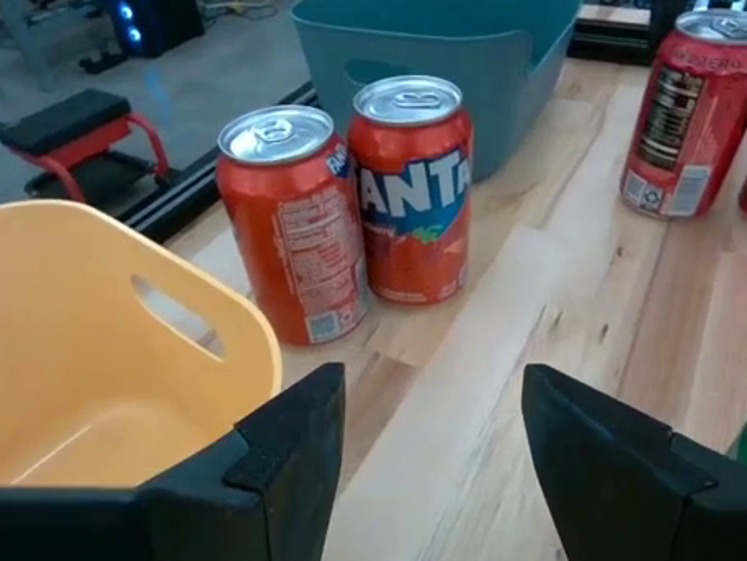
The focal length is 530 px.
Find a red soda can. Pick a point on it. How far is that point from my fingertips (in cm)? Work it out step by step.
Where the fingertips would meet: at (433, 388), depth: about 11.0 cm
Red soda can: at (409, 136), depth: about 25.3 cm
Forward = object depth - fingertip depth = 25.3 - 11.0 = 14.3 cm
Right of the fingertips: about 0.2 cm
Down from the fingertips: about -9.5 cm
Total distance = sqrt(forward^2 + right^2 + down^2) = sqrt(14.3^2 + 0.2^2 + (-9.5)^2) = 17.2 cm
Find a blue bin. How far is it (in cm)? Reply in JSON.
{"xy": [486, 43], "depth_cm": 33.3}
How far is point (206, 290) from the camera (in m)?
0.182
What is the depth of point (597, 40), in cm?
59.4
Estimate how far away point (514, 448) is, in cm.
25.9
